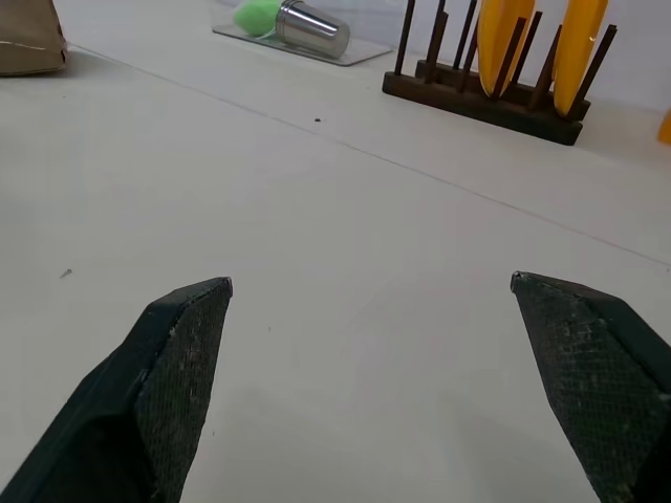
camera-nearest of pixel (275, 112) and pixel (655, 281): pixel (655, 281)
pixel (316, 310) z distance from camera: 0.17 metres
less depth (pixel (634, 318) vs pixel (397, 177)): pixel (634, 318)
